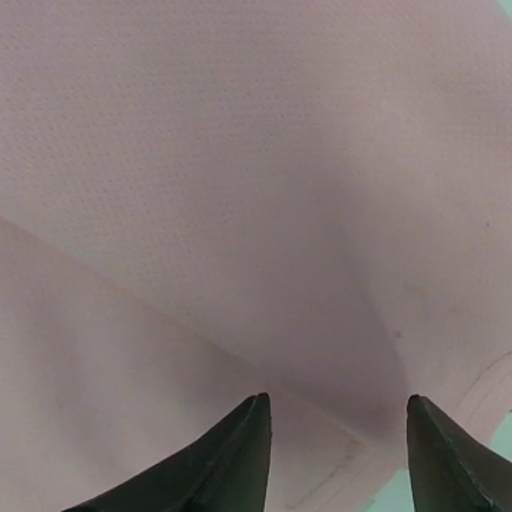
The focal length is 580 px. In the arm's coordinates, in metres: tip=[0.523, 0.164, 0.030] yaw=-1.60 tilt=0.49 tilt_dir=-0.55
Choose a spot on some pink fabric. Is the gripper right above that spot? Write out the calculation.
Pink fabric: pixel (160, 201)
Where the gripper would land: (326, 385)
Offset right in the image ≈ -0.038 m
Offset up in the image ≈ 0.053 m
Image right, in the arm's axes = (cos(yaw), sin(yaw)) = (cos(-1.60), sin(-1.60)) = (-0.029, -1.000)
Image up, in the arm's axes = (-sin(yaw), cos(yaw)) = (1.000, -0.029)
Move = offset right × image right + offset up × image up = -0.038 × (-0.029, -1.000) + 0.053 × (1.000, -0.029) = (0.054, 0.036) m
Target = tip + move = (0.523, 0.164) + (0.054, 0.036) = (0.577, 0.200) m
Length of the move = √(0.054² + 0.036²) = 0.065 m
Lined up (within 0.02 m)? 0.065 ≥ 0.02, so no
